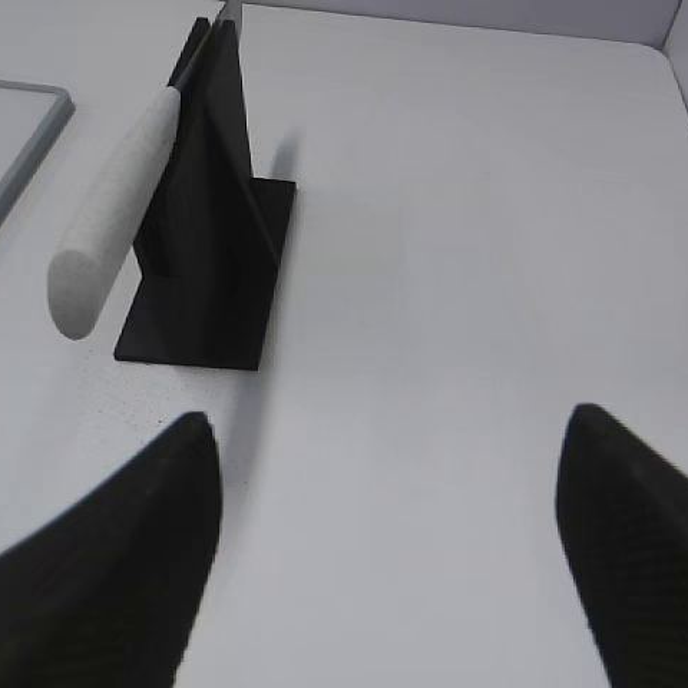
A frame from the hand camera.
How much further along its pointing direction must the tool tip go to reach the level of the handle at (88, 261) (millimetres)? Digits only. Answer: 132
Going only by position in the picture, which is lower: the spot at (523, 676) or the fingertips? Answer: the spot at (523, 676)
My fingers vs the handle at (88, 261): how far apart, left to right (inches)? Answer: left by 4
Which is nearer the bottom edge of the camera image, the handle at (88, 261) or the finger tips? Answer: the finger tips
